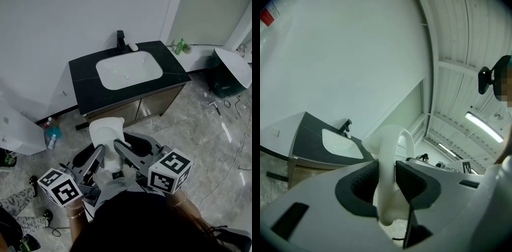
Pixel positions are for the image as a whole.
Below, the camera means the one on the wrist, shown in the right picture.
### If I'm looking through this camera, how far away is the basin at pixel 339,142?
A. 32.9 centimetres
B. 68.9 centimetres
B. 68.9 centimetres

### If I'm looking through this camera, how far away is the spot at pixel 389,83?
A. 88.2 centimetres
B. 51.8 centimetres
A. 88.2 centimetres

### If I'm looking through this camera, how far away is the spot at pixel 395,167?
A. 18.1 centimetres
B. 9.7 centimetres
B. 9.7 centimetres

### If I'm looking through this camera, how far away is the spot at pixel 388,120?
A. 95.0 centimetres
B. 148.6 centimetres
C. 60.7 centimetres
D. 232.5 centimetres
B. 148.6 centimetres

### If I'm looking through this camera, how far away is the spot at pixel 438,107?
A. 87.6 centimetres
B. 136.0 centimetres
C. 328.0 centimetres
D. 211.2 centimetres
D. 211.2 centimetres

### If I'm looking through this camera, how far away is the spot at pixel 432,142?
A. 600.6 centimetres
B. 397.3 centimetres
B. 397.3 centimetres

